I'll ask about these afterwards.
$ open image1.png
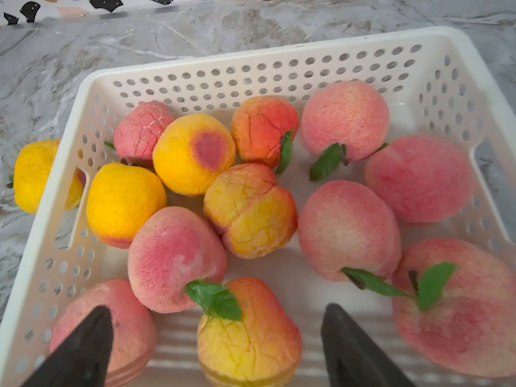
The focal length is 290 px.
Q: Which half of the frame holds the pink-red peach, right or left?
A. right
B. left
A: A
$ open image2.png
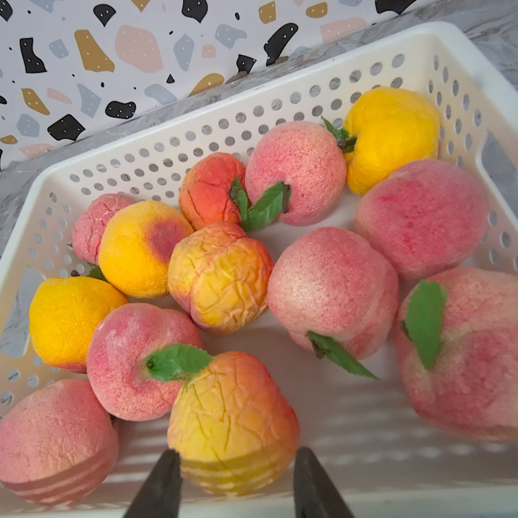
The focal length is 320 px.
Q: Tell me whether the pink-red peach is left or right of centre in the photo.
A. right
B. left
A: B
